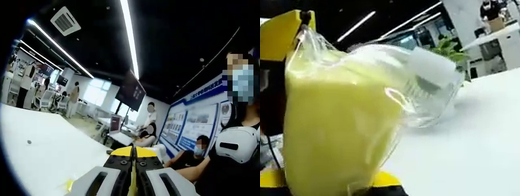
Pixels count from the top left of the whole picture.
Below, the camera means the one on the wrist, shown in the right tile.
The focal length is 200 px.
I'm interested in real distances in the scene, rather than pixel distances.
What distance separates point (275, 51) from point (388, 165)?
2.000 ft

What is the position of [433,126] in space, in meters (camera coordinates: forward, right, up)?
(0.840, 0.186, -0.119)

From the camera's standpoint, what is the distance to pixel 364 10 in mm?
5176

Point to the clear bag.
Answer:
(420, 77)

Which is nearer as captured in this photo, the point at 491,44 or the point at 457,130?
the point at 457,130

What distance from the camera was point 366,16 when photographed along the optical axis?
17.447 feet

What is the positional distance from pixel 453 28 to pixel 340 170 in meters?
6.437

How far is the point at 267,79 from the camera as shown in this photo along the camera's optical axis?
15.2 centimetres

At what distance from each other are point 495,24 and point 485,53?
0.620m

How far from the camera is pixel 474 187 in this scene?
400mm

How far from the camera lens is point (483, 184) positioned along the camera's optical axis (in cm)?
39.7

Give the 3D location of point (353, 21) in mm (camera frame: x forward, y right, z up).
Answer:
(5426, -970, 2174)

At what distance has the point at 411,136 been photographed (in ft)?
2.699

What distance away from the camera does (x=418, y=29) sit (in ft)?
19.300

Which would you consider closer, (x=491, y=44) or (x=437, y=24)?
(x=491, y=44)

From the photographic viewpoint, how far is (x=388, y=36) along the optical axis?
586.2 centimetres

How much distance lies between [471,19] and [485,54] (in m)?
2.318

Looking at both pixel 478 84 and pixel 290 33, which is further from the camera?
pixel 478 84

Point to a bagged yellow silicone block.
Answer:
(339, 130)
